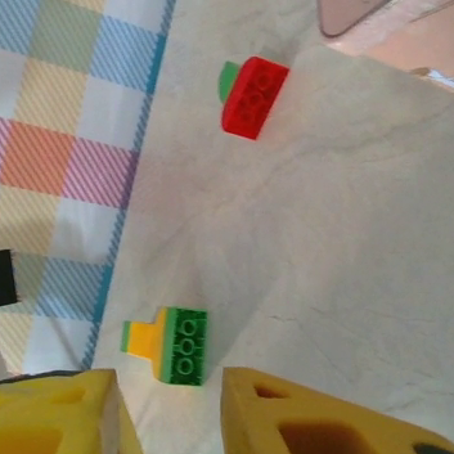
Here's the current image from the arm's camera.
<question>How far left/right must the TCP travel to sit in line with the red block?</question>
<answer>Roughly 7.7 centimeters right for the red block.</answer>
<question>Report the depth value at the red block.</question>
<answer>It's roughly 40.0 centimeters from the lens.</answer>
